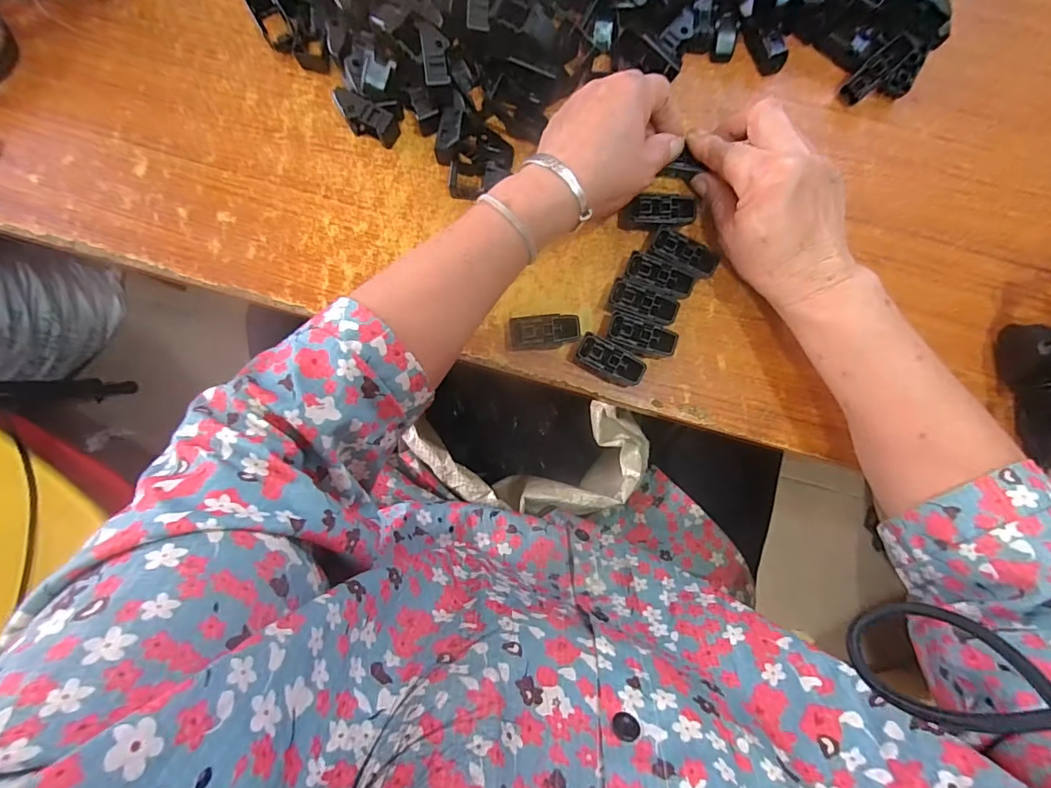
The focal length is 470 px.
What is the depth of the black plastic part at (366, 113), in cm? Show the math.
Edges: (334, 103), (400, 128)
True span ≈ 5.2 cm
Span in the image = √((400 - 334)² + (128 - 103)²) = 71 px
Depth = focal length × true span / span in the image = 470 × 5.2 / 71 = 34.4 cm
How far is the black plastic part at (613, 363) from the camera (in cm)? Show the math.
Edges: (576, 345), (641, 379)
True span ≈ 5.3 cm
Span in the image = √((641 - 576)² + (379 - 345)²) = 73 px
Depth = focal length × true span / span in the image = 470 × 5.3 / 73 = 34.1 cm
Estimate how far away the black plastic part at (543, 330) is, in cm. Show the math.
Edges: (506, 335), (580, 329)
True span ≈ 5.4 cm
Span in the image = √((580 - 506)² + (335 - 329)²) = 74 px
Depth = focal length × true span / span in the image = 470 × 5.4 / 74 = 34.3 cm
